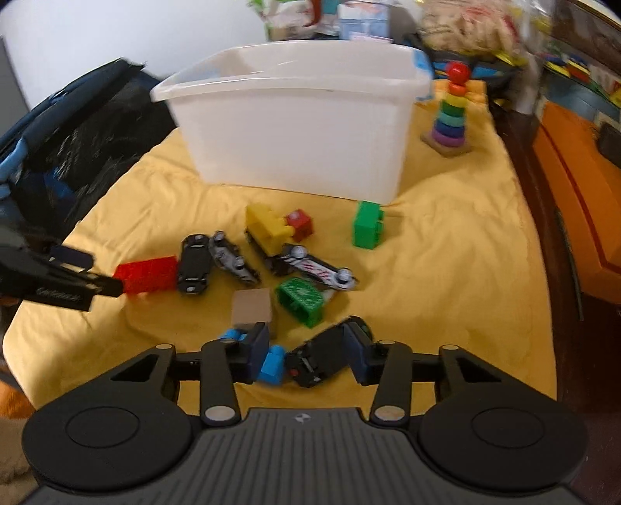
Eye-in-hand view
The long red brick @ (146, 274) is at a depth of 9in.
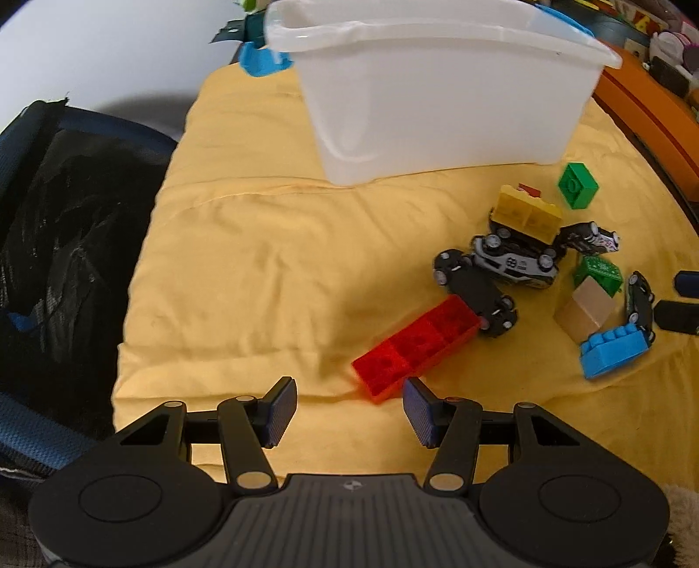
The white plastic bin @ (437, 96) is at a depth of 7in.
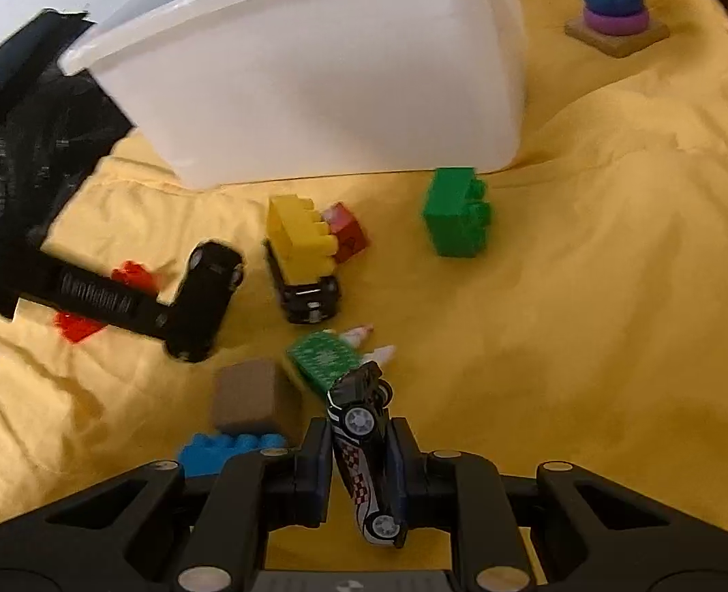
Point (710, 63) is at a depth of 10in.
